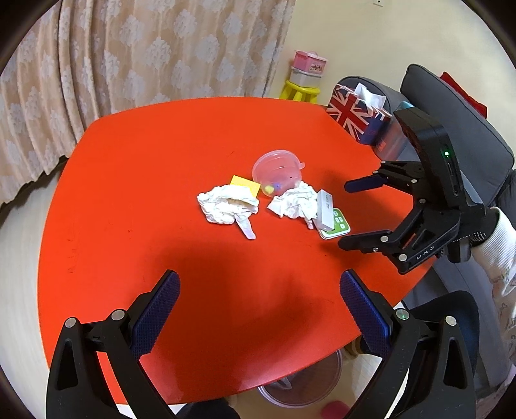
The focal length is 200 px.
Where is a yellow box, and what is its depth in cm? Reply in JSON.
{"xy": [237, 180], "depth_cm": 20.9}
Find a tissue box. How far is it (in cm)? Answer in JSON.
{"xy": [364, 121], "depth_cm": 37.6}
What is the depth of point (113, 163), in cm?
23.4
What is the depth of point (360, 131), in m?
0.398
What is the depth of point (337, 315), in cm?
17.5
